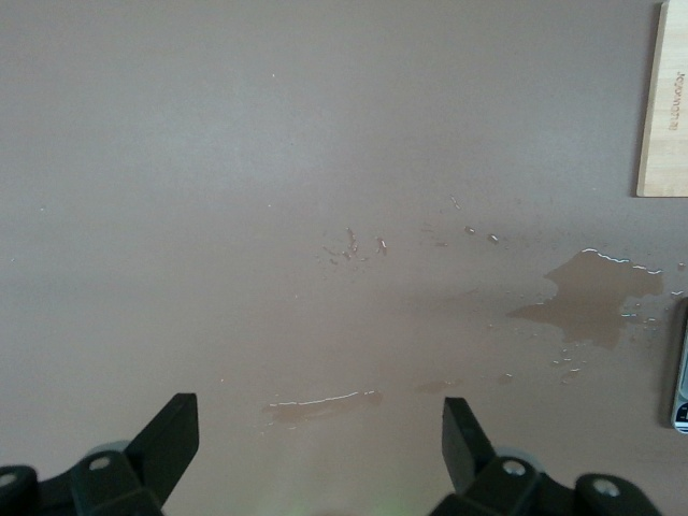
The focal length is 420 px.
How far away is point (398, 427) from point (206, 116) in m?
0.54

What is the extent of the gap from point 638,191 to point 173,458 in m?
0.64

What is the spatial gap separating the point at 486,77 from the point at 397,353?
403 mm

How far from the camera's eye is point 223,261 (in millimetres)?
616

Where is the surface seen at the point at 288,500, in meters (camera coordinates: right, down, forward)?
(-0.097, 0.394, 0.686)

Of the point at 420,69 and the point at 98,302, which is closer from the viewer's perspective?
the point at 420,69

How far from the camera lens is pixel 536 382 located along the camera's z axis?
2.038 ft

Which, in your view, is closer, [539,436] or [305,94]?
[305,94]

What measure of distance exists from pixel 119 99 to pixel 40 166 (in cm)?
15.9

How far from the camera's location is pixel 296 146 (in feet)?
1.89

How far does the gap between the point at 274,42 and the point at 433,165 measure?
10.59 inches

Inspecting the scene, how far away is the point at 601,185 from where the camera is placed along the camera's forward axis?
0.56 metres

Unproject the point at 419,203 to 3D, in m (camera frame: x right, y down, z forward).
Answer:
(0.101, -0.082, 0.582)

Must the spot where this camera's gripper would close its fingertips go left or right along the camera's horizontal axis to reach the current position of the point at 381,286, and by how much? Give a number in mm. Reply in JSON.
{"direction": "right", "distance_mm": 59}

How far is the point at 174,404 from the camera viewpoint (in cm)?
15.3

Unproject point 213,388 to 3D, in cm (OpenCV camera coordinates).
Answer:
(-21.2, 19.9, 65.6)

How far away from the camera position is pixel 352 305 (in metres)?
0.62

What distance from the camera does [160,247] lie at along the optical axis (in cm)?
61.7

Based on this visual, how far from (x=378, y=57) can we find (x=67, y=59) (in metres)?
0.43

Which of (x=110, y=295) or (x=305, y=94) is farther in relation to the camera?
(x=110, y=295)

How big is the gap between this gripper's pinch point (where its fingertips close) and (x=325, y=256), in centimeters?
44.7

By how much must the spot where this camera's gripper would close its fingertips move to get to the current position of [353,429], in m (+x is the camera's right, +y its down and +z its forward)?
(0.019, 0.200, 0.490)

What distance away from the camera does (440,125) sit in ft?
1.84

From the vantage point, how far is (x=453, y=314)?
2.000 feet

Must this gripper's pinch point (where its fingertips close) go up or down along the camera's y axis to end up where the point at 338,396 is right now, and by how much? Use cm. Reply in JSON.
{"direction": "down", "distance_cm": 14.5}
